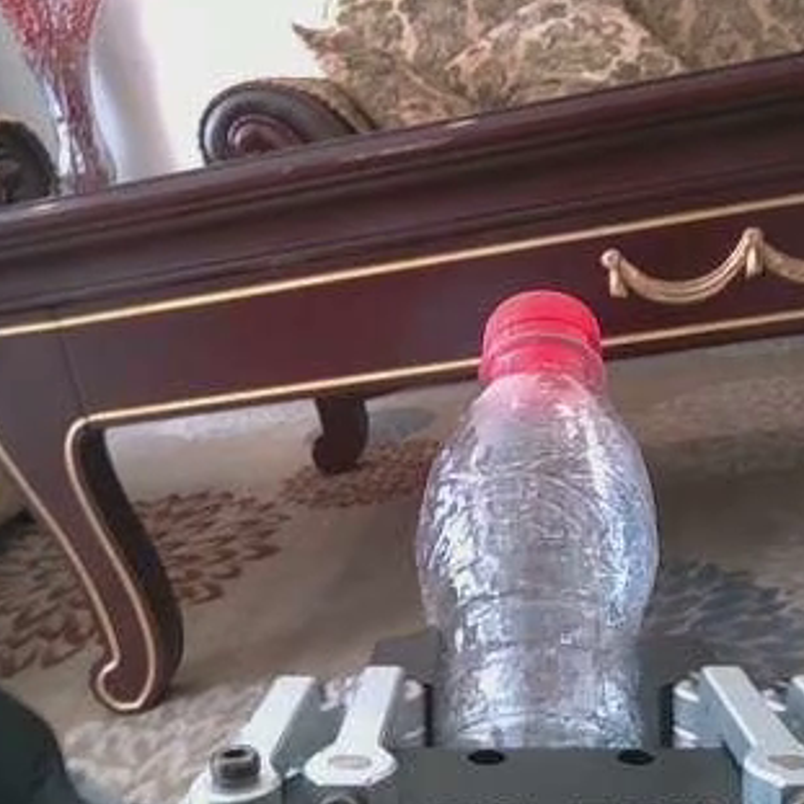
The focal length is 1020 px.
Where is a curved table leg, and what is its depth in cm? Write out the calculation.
Pixel: (19, 383)
Endpoints: (2, 340), (159, 700)
Apparent size = sqrt((159 - 2)^2 + (700 - 340)^2) = 393 px
Physical size: about 39.1 cm
Distance = focal length * physical size / apparent size = 1020 * 39.1 / 393 = 101.5 cm
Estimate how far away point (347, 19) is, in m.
2.477
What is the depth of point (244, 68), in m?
2.849
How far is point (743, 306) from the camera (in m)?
0.813
